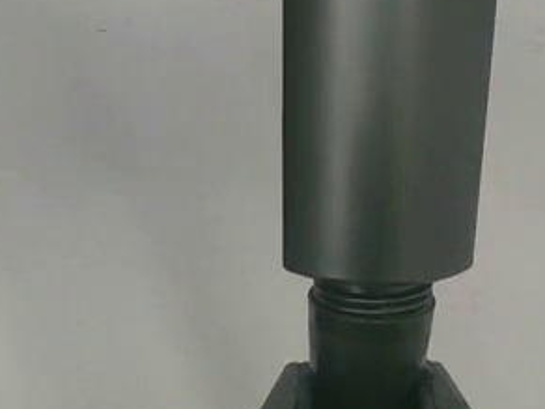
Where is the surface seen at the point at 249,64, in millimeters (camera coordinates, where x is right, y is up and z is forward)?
(-12, 82, 452)

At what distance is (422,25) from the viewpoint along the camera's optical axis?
0.343 ft

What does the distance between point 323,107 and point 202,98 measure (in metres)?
0.329

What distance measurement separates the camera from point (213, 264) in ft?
1.198

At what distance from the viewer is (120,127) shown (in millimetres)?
412

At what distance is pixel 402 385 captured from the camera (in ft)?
0.386

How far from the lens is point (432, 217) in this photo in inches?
4.33

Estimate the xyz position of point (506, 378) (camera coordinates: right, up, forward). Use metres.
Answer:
(0.115, -0.085, 0.340)

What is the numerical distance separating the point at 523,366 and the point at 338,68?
283mm

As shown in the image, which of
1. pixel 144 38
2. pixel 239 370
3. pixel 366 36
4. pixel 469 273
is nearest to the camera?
pixel 366 36

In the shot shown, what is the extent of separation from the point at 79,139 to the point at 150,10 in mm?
109

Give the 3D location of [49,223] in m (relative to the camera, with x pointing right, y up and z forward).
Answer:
(-0.106, -0.010, 0.371)

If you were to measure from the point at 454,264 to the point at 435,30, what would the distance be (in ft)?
0.117

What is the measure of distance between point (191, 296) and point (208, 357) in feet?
0.109

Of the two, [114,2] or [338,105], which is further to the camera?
[114,2]

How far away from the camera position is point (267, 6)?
1.593 feet

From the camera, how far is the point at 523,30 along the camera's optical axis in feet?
1.644

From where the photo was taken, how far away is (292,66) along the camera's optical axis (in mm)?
113

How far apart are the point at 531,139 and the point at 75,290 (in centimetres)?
27.7

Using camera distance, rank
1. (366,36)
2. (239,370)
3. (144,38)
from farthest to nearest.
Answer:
(144,38) → (239,370) → (366,36)

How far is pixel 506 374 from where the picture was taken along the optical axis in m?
0.341

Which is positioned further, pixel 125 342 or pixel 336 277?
pixel 125 342

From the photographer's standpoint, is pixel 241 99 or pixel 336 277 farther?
pixel 241 99
